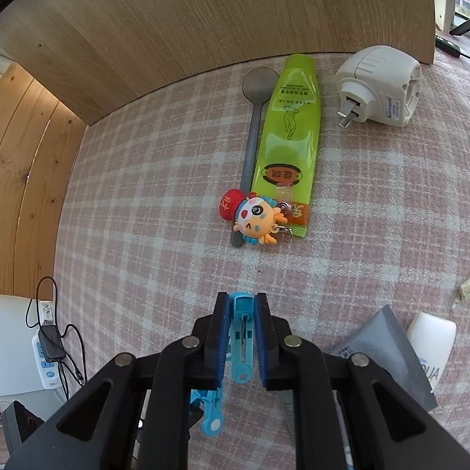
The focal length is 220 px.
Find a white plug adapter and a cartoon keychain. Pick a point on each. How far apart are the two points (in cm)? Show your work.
White plug adapter: at (380, 78), depth ≈ 8.2 cm
Cartoon keychain: at (257, 217), depth ≈ 13.1 cm
Gap in the image plane ≈ 10.4 cm
Depth gap = 13.1 − 8.2 = 4.9 cm
Total distance = √(gap in the image plane² + depth gap²) = √(10.4² + 4.9²) = 11.5 cm
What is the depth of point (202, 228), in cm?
16.2
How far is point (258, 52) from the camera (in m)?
0.157
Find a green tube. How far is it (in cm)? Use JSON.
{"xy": [287, 149], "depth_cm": 13.3}
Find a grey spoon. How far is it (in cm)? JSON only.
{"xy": [259, 82], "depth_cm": 16.0}
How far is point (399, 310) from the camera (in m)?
0.101
